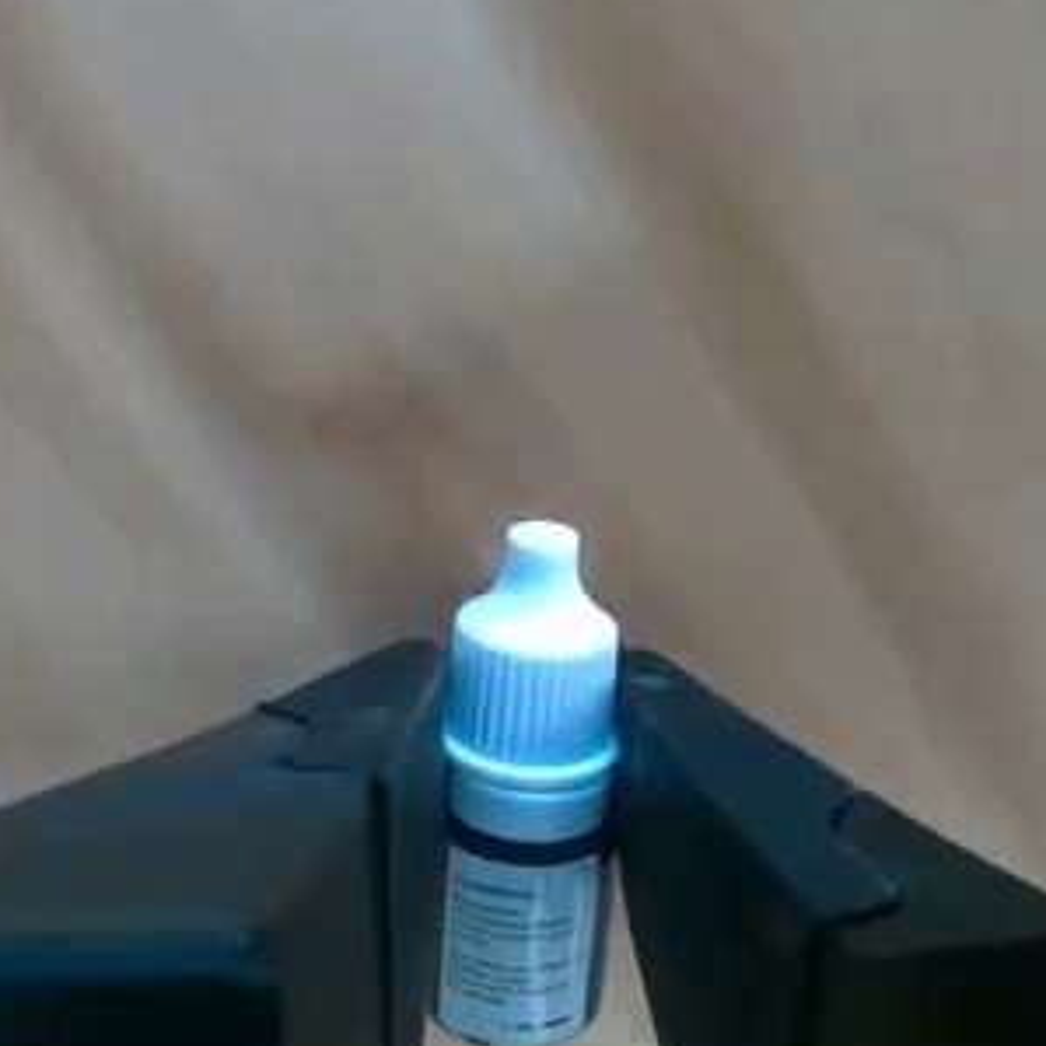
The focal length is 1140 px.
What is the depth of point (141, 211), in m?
0.11
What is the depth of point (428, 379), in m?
0.11
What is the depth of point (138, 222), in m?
0.11
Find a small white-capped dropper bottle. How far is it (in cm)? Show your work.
Pixel: (533, 634)
Endpoints: (450, 782), (608, 788)
Size in the image = sqrt((608 - 450)^2 + (788 - 782)^2) = 158 px
Actual size: about 1.3 cm
Depth = focal length * actual size / size in the image = 1140 * 1.3 / 158 = 9.4 cm
